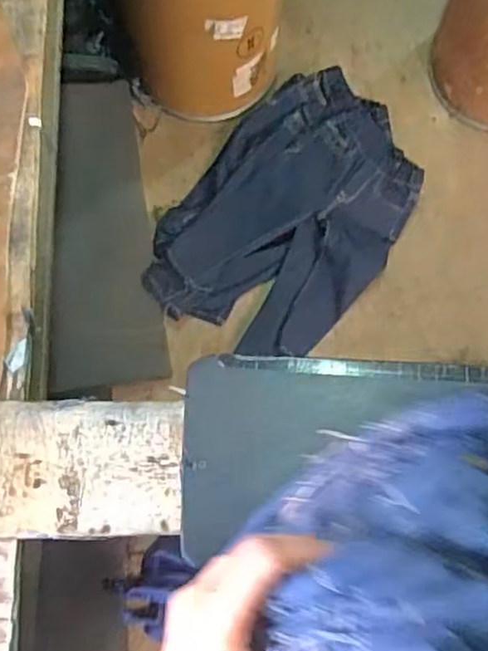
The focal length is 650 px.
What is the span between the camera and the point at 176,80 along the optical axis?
5.335ft

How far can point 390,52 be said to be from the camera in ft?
5.545

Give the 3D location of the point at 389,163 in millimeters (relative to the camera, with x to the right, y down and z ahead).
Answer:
(336, -367, 1546)

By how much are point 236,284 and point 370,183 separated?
1.249ft

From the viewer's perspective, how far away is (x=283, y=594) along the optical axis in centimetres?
31.1

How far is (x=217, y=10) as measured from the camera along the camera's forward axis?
4.845 feet

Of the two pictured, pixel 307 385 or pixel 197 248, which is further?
pixel 197 248

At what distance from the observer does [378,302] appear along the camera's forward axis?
1.512 metres

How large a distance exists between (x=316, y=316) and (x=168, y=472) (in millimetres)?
959

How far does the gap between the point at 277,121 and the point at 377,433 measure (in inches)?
50.41

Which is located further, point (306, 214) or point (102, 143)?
point (306, 214)

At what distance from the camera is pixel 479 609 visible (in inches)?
10.44

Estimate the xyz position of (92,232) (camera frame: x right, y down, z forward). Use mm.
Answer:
(-319, -189, 1392)

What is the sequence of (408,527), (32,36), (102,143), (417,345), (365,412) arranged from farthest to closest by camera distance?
(417,345), (102,143), (32,36), (365,412), (408,527)

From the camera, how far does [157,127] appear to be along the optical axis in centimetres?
165.9

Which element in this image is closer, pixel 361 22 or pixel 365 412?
pixel 365 412

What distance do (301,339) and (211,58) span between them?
2.228 feet

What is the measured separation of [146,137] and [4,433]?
3.904ft

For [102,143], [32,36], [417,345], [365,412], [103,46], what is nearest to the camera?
[365,412]

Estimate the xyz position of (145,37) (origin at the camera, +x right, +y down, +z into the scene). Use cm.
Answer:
(-23.2, -66.7, 160.3)

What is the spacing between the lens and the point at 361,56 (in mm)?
1693

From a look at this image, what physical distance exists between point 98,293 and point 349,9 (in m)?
0.980

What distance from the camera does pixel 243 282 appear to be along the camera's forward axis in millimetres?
1525
